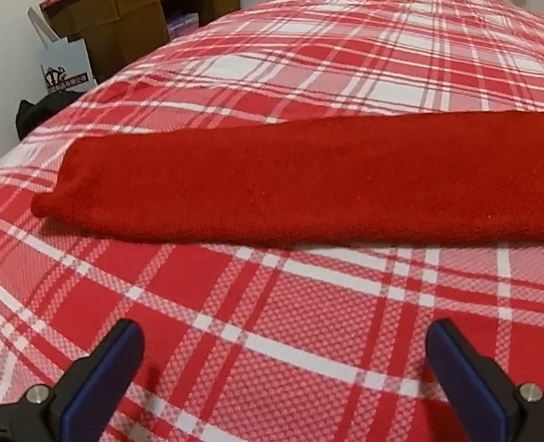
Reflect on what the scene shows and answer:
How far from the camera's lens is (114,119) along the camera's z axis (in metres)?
0.27

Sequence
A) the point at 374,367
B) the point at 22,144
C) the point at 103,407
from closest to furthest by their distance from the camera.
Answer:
the point at 103,407 → the point at 374,367 → the point at 22,144

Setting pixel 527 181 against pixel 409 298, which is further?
pixel 527 181

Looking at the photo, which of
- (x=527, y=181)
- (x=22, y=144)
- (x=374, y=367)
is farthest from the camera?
(x=22, y=144)

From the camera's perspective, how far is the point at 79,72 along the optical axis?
1.40 meters

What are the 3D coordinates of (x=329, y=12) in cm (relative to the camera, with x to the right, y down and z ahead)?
(9.5, -35.2, 48.5)

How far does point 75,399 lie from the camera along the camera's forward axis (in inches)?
2.61

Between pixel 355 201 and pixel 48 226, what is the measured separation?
189mm

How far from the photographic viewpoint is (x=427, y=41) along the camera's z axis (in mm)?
370

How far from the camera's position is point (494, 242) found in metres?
0.14

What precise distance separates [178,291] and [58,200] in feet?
0.33

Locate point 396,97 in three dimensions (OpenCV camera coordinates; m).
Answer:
(0.106, -0.106, 0.260)

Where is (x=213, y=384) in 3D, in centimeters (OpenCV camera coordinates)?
(-2.2, 6.2, 11.5)

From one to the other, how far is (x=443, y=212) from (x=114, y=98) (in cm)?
32.0

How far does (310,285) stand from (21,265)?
0.17 m

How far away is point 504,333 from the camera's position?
111 mm

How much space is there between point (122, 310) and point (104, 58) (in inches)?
65.00

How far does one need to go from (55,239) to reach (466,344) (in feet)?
0.70

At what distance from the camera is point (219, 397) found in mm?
112

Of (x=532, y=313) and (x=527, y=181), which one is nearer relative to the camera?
(x=532, y=313)

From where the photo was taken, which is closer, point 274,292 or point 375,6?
point 274,292

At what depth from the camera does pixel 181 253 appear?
161 millimetres

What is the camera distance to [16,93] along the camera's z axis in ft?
4.15
